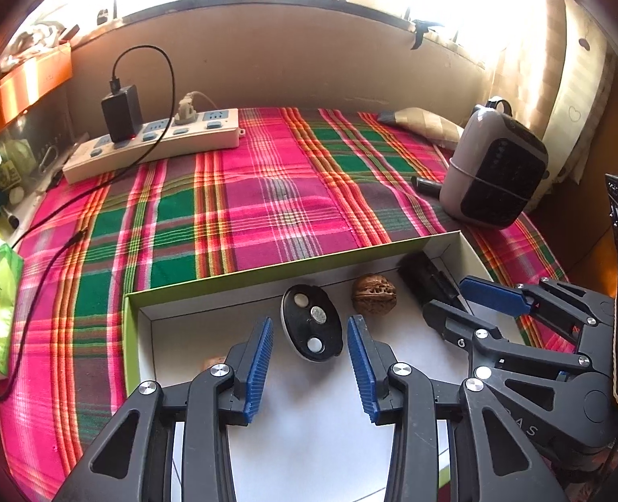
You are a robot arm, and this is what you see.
Query: the depth at pixel (278, 337) in meters? Round it. Digits only.
Result: 0.14
Query: Let me know whether pixel (115, 209) is farther from the camera than 0.08 m. Answer yes or no.
Result: yes
Query: Judge whether pixel (254, 198) lies more than 0.15 m away from the camera. Answer yes or no.
Result: yes
